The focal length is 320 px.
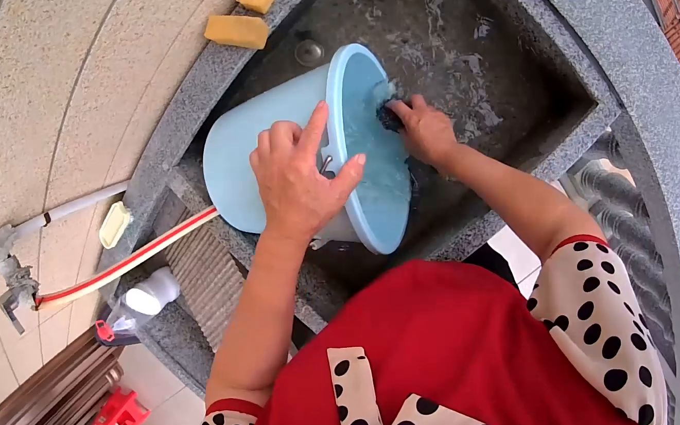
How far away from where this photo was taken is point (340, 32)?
1.881 feet

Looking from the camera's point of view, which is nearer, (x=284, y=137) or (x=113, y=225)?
(x=284, y=137)

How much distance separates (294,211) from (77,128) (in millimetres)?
376

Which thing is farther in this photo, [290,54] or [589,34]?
[290,54]

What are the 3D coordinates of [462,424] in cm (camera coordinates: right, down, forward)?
(8.0, 13.3, 15.9)

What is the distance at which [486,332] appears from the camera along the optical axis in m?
0.224

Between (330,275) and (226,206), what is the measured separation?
30.2 cm

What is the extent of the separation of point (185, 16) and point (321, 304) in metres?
0.567

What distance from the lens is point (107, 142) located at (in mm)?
444

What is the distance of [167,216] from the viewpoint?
0.778 meters

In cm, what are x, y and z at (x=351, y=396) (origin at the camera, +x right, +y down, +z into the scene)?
(1.1, 14.6, 22.4)

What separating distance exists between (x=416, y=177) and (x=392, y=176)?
0.047 m

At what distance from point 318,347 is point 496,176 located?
292mm

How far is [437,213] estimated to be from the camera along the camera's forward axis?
2.135 feet

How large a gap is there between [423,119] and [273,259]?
31.0 centimetres

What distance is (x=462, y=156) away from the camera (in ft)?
1.339

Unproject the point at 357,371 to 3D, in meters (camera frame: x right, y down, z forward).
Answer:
(0.016, 0.133, 0.243)

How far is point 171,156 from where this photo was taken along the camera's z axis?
536 millimetres

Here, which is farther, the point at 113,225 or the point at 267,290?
the point at 113,225

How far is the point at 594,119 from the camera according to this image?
1.171 ft

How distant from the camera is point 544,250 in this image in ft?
1.032
